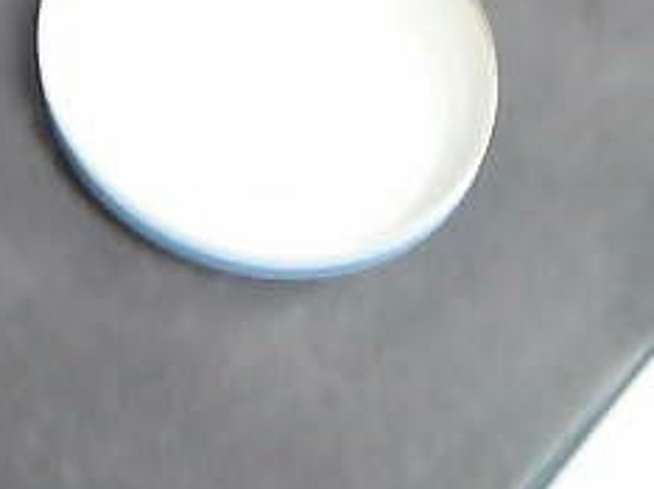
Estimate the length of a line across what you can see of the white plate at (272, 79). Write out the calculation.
Actual span ≈ 20.4 cm
Edges: (40, 67), (493, 67)
Apparent span = 493 - 40 = 453 px
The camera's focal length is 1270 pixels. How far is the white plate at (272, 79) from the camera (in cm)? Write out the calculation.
Depth = focal length × actual span / apparent span = 1270 × 20.4 / 453 = 57.2 cm
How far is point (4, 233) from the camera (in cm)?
52.3
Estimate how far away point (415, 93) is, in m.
0.580
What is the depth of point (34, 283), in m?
0.515
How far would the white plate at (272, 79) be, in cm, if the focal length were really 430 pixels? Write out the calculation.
Depth = focal length × actual span / apparent span = 430 × 20.4 / 453 = 19.4 cm
